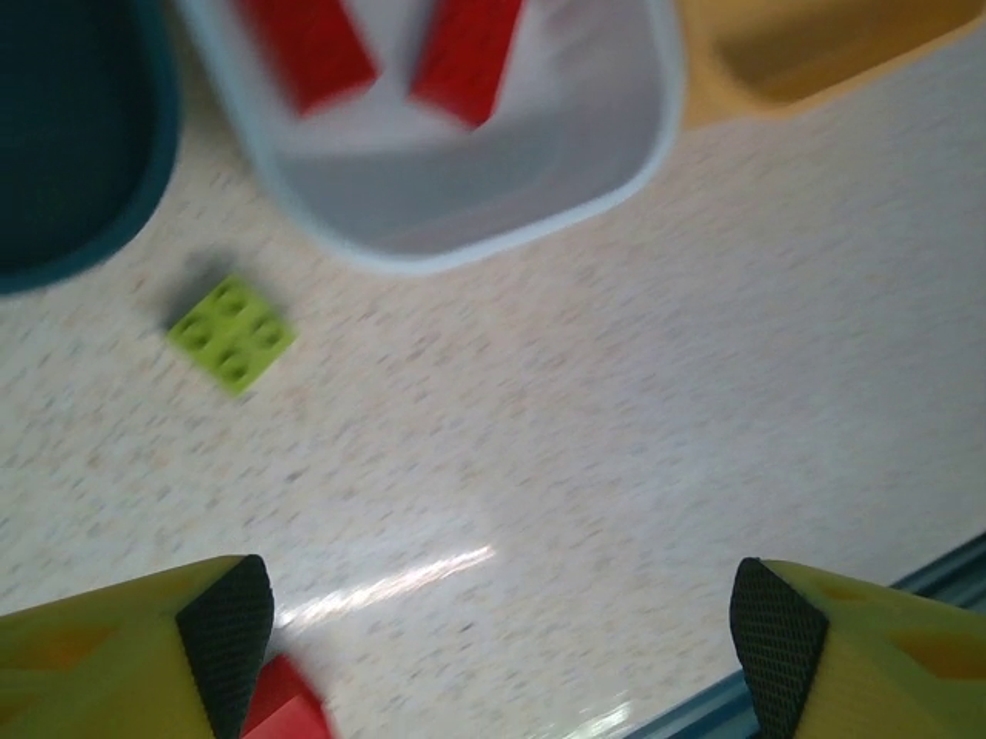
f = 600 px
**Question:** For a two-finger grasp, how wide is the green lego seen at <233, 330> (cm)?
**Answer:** Approximately 3.3 cm.

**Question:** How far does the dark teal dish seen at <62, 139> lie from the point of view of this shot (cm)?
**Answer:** About 19.3 cm.

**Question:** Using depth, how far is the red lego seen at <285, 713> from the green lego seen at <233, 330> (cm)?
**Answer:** Around 13.9 cm, point to point.

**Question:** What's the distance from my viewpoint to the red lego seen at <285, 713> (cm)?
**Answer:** About 21.4 cm.

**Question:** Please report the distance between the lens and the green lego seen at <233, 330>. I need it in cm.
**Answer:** 20.8 cm from the camera.

